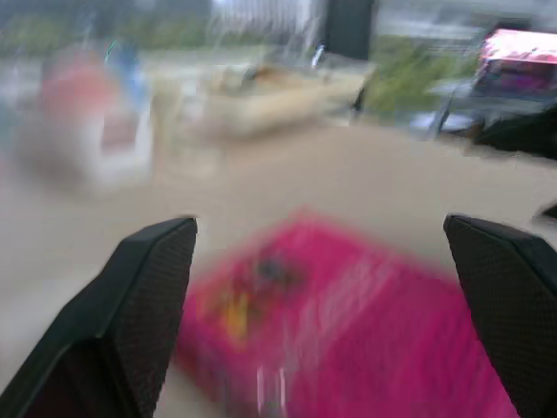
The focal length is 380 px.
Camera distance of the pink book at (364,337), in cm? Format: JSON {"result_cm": 20.9}
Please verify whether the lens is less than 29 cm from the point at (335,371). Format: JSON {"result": true}
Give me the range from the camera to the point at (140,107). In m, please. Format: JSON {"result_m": 0.399}
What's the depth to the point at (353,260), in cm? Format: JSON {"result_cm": 27.4}
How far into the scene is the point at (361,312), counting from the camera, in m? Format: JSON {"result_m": 0.226}
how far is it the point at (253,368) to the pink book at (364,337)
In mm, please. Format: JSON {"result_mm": 63}
